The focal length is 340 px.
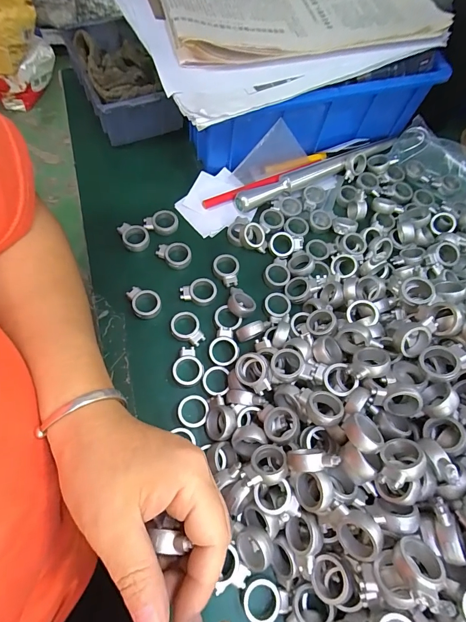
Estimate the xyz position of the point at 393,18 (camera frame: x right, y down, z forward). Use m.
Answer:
(0.163, -0.296, 0.347)

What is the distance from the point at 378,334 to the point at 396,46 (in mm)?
291

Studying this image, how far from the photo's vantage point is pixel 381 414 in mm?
247

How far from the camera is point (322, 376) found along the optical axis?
262 millimetres

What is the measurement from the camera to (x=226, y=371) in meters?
0.295

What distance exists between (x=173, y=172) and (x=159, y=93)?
0.078 metres

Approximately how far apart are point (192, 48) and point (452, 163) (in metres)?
0.328

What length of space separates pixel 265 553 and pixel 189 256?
9.91 inches

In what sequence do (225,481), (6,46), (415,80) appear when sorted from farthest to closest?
(6,46) → (415,80) → (225,481)

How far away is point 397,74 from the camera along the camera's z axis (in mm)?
358

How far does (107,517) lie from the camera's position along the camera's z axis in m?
0.163

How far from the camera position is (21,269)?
0.229 metres

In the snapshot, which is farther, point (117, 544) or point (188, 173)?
point (188, 173)

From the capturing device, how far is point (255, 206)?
36.7 centimetres

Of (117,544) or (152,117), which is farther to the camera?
(152,117)

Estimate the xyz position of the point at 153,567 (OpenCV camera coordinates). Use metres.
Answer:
(-0.038, 0.122, 0.163)

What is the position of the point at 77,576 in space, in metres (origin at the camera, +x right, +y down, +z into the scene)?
(-0.136, 0.231, 0.298)

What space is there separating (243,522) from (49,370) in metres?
0.171

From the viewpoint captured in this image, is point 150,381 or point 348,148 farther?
point 348,148

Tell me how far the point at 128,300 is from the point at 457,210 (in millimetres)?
371

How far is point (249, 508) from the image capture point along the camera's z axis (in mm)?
249

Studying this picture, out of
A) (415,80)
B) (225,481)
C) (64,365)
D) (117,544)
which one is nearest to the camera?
(117,544)

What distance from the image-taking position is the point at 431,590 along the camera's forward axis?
0.584 feet
